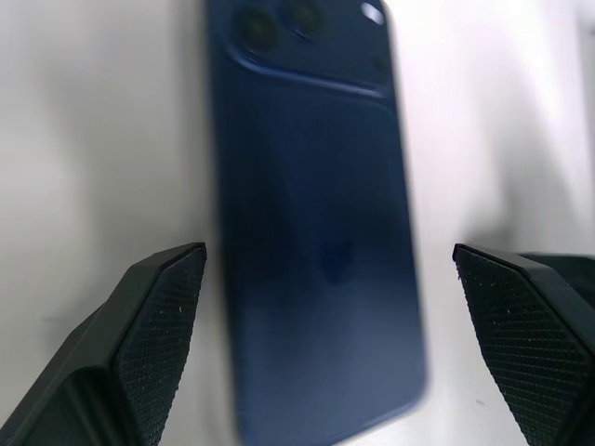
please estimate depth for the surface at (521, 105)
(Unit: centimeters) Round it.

About 20 cm from the camera.

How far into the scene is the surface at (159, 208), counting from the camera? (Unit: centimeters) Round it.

That's 10 cm.

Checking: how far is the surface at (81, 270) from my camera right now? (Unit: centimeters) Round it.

Maybe 9 cm.

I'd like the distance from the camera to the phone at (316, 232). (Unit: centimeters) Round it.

It's 11 cm away.

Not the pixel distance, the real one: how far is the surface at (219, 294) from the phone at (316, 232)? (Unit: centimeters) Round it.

Approximately 3 cm.

